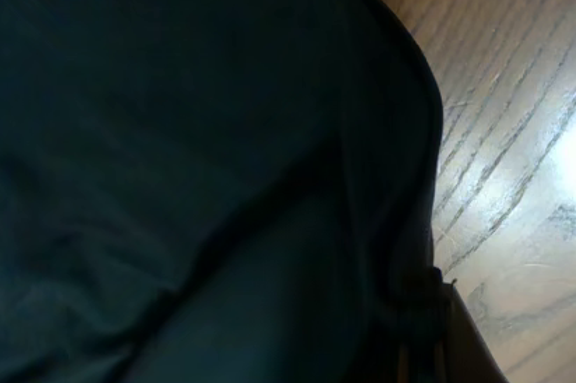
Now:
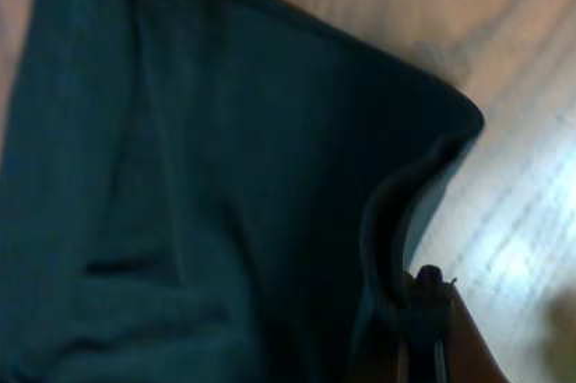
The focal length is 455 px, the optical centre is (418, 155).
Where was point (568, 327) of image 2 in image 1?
out of view
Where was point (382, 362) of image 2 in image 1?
on the gripper
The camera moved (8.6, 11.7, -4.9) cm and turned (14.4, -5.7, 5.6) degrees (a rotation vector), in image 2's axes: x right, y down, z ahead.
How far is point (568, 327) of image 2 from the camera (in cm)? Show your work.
Match in image 1: out of view, so can't triangulate
Estimated depth ≈ 25.7 cm
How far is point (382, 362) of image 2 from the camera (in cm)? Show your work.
Match in image 1: it moves with the camera, so can't triangulate
Estimated depth ≈ 6.8 cm
